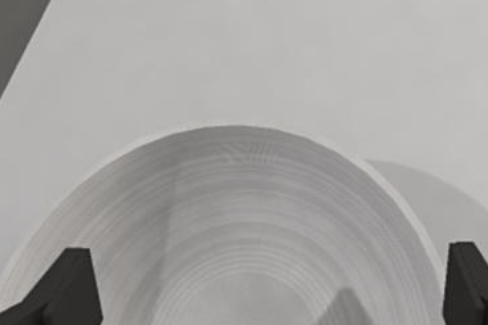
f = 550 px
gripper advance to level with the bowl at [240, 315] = 5.1 centimeters.
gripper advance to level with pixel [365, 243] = 5.2 centimeters.
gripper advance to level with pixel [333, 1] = 16.7 centimeters.
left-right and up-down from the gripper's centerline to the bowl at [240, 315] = 1.6 centimeters left, then 5.7 centimeters down.
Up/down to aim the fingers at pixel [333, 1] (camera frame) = Up.
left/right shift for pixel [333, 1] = 2.5 centimeters right.
